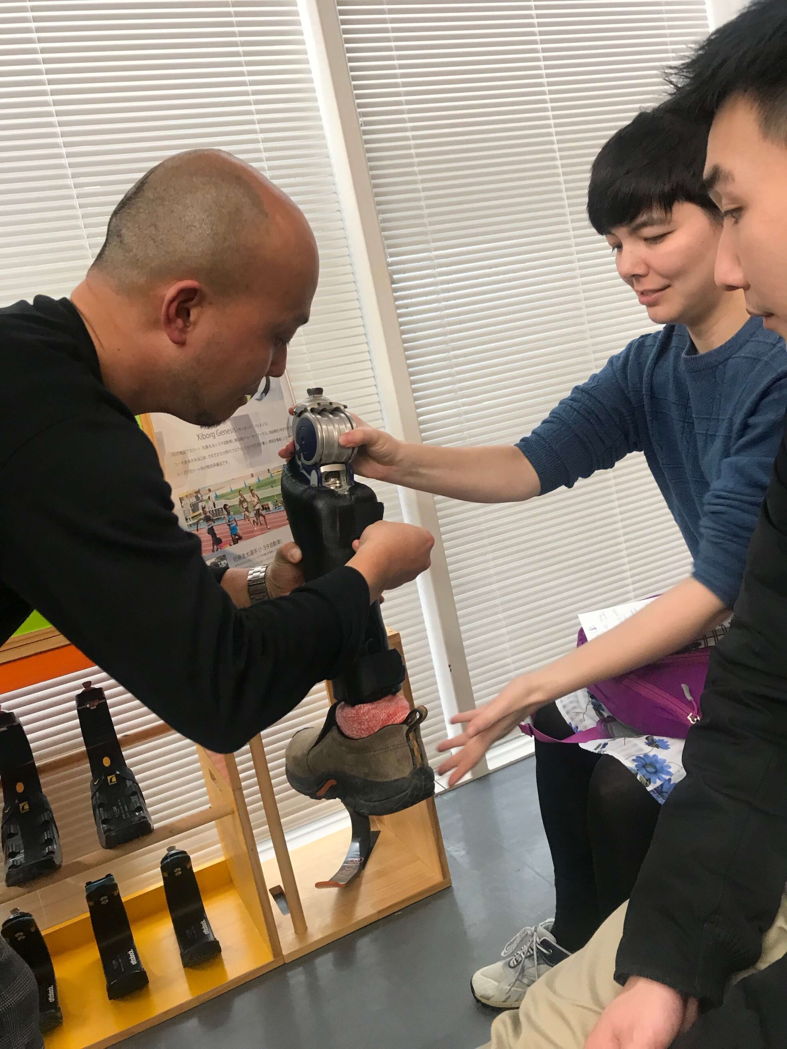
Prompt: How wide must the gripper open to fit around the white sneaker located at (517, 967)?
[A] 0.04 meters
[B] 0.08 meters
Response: [B]

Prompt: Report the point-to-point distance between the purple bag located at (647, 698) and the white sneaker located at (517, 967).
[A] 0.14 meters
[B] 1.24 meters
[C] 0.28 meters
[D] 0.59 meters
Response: [D]

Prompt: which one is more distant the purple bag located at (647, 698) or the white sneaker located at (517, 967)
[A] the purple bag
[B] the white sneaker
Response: [B]

